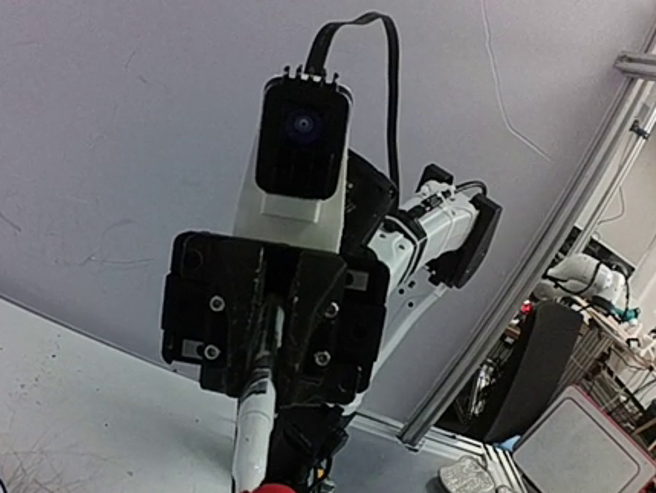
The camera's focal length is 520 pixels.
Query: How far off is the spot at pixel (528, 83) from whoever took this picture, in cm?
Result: Around 68.2 centimetres.
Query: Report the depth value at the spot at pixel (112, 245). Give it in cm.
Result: Depth: 71.3 centimetres.
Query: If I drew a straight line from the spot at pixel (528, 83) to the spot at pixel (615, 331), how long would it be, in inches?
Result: ~94.2 inches
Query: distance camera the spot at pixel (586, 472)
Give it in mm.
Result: 1379 millimetres.
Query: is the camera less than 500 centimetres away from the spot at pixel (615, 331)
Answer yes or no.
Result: Yes
